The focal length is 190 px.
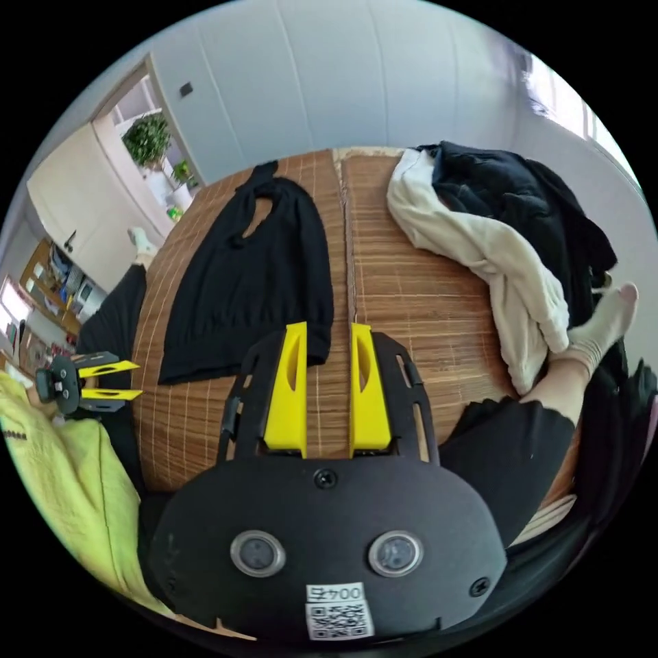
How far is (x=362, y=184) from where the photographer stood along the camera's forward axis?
607 millimetres

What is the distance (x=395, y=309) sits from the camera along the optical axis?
37.2cm

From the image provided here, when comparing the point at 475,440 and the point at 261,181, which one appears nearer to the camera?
the point at 475,440

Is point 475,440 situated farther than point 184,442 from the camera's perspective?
No

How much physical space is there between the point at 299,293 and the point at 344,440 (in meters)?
0.300

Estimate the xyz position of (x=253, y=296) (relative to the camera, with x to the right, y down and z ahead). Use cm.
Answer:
(-17.8, -9.0, 41.7)

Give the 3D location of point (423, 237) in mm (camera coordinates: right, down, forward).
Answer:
(223, -236, 398)

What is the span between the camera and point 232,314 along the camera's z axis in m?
0.409

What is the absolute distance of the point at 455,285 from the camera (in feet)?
1.240

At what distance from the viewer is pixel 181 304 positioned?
469 millimetres

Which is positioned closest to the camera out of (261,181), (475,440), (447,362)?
(475,440)

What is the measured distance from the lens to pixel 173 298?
0.497 metres

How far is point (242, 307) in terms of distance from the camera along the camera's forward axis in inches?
16.15

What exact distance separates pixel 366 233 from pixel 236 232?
1.440ft

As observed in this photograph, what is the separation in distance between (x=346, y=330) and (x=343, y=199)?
1.647ft

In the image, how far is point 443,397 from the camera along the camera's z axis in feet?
0.951

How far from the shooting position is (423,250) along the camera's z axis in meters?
0.428

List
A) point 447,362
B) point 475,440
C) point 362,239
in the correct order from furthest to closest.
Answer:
point 362,239 → point 447,362 → point 475,440

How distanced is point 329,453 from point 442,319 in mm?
331

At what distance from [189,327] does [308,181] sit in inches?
29.37

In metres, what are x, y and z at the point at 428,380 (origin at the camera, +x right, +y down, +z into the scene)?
(0.172, 0.078, 0.307)

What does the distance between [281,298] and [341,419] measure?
0.270m
